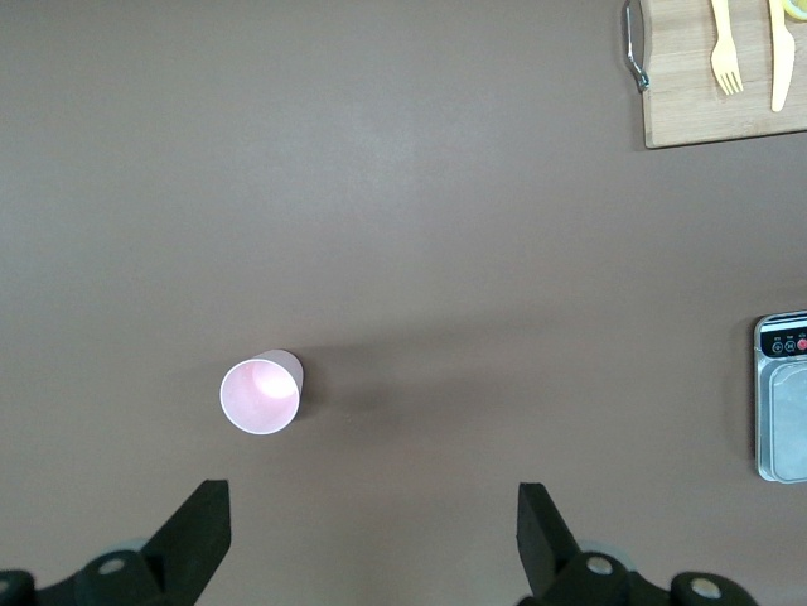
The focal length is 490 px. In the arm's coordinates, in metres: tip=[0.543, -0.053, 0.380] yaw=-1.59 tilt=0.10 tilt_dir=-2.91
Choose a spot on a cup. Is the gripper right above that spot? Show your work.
Cup: at (261, 388)
Going straight down, the gripper lands at: (389, 301)
Offset right in the image ≈ -0.144 m
Offset up in the image ≈ -0.091 m
Image right, in the arm's axes = (cos(yaw), sin(yaw)) = (cos(-1.59), sin(-1.59)) = (-0.019, -1.000)
Image up, in the arm's axes = (-sin(yaw), cos(yaw)) = (1.000, -0.019)
Move = offset right × image right + offset up × image up = -0.144 × (-0.019, -1.000) + (-0.091) × (1.000, -0.019) = (-0.088, 0.146) m
Target = tip + move = (0.543, -0.053) + (-0.088, 0.146) = (0.455, 0.093) m
Distance to move = √((-0.088)² + 0.146²) = 0.170 m
Lined up (within 0.02 m)? 0.170 ≥ 0.02, so no
